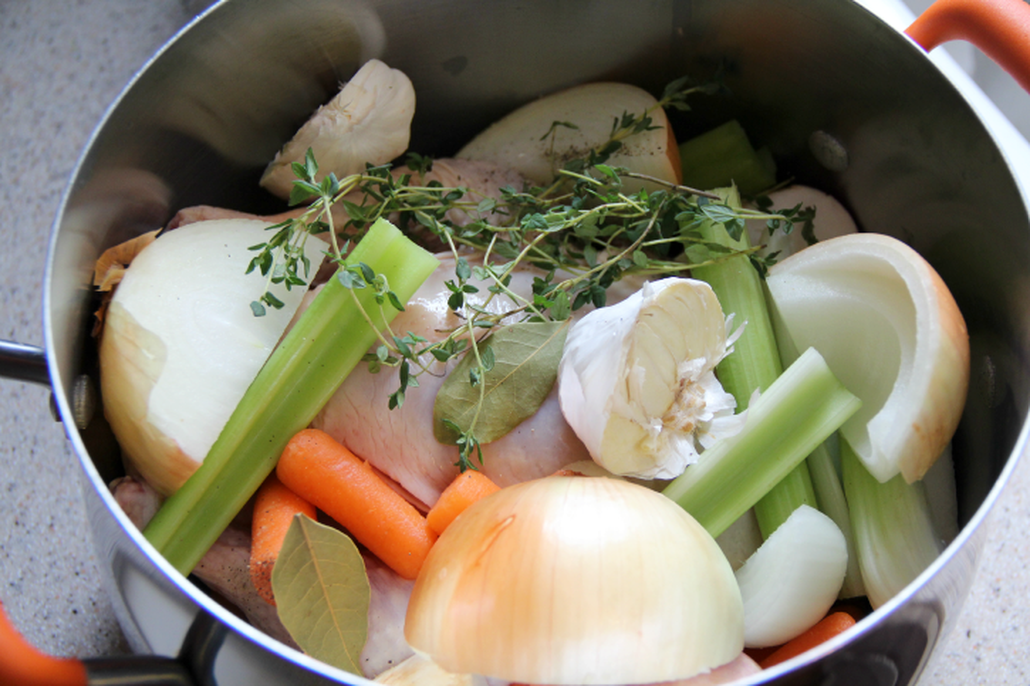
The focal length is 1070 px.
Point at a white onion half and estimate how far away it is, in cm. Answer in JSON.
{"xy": [188, 344], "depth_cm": 28.5}
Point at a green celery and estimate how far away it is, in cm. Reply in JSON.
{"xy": [286, 398], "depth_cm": 29.6}
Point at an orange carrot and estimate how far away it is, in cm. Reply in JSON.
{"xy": [357, 500], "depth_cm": 29.8}
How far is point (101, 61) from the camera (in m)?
0.398
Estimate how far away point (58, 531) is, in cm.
34.0
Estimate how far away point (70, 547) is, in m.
0.337
